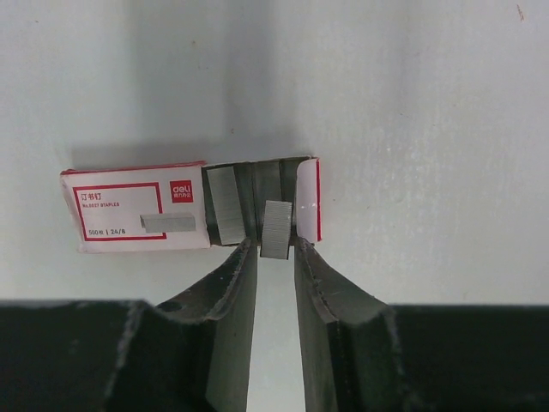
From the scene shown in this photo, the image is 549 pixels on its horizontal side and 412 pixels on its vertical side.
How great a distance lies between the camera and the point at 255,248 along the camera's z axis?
0.436 ft

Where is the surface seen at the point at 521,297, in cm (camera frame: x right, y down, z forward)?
(11.7, 4.3, 16.0)

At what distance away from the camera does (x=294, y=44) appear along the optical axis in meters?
0.142

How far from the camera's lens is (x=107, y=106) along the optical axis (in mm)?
155

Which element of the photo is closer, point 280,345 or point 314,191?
point 314,191

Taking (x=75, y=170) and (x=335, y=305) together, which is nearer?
(x=335, y=305)

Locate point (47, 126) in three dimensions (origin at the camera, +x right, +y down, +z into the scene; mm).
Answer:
(-112, -40, 160)

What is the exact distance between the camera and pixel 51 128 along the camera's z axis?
0.526 ft

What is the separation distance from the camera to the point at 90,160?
0.533 ft

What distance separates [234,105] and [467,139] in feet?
0.339

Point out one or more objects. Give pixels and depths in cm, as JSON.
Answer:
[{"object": "open staple box", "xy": [138, 210], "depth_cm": 15.6}]

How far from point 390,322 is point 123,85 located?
0.524ft

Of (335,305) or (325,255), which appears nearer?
(335,305)

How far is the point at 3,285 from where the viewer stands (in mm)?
185

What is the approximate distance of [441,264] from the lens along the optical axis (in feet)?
0.524

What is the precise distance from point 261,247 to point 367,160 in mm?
63

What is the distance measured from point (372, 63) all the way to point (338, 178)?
5.1cm

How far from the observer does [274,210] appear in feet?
0.496
